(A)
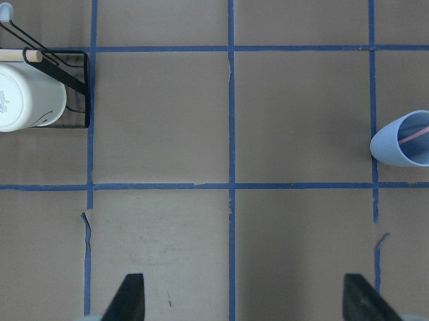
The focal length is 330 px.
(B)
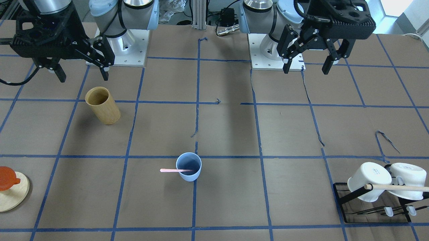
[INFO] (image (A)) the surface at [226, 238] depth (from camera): 546mm
